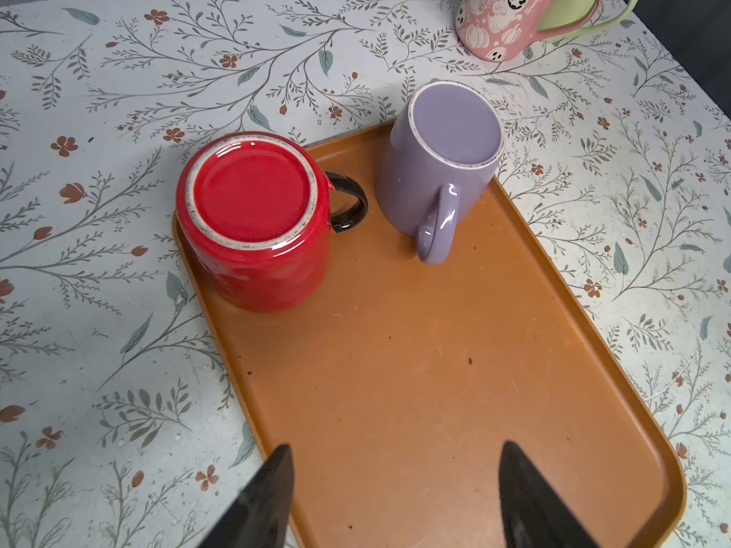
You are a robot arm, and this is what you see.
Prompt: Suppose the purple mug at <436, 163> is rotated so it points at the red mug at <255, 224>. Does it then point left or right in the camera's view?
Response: Left

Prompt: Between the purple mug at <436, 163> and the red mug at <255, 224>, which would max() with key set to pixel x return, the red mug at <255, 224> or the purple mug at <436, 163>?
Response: The purple mug

